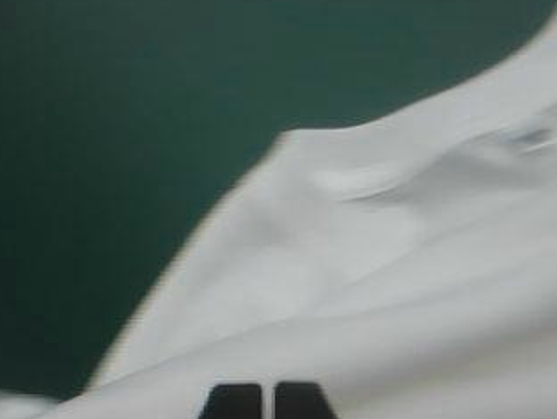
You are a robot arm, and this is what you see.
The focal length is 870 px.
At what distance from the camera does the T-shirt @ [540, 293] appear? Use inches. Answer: 12.1
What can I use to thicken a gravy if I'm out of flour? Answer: Cornstarch mixed with cold water.
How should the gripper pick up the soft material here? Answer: Pinch a raised fold gently and lift slowly so the cloth doesn't slip or snag.
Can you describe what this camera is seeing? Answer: A blurry close-up shows pale, wrinkled cloth sweeping diagonally across the view, with a plain dark green area behind it. Two small dark gripper tips poke in at the bottom edge.
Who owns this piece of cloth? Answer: I can't tell that from the photo.
